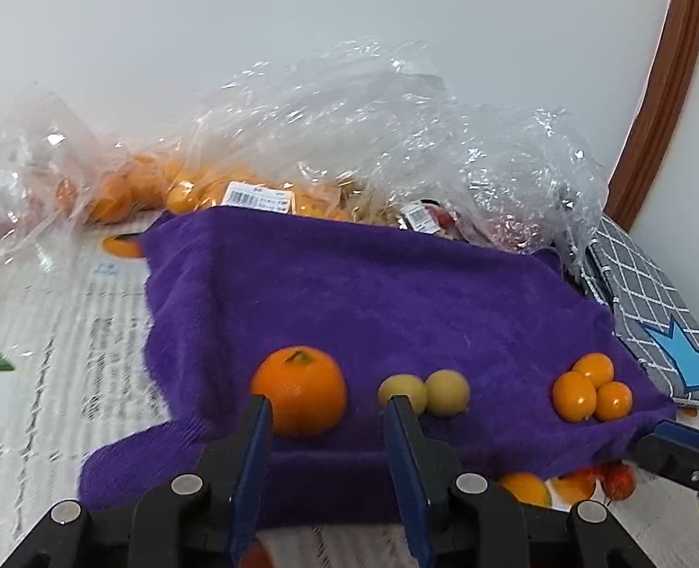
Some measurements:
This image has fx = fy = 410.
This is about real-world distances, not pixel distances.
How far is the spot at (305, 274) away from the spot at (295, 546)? Best guess: 7.7 inches.
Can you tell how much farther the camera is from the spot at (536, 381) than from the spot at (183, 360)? It's 4.3 inches farther away.
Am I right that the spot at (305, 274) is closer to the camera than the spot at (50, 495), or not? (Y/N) N
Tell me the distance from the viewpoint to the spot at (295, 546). 5.5 inches or so.
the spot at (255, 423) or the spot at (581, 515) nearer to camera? Going with the spot at (581, 515).
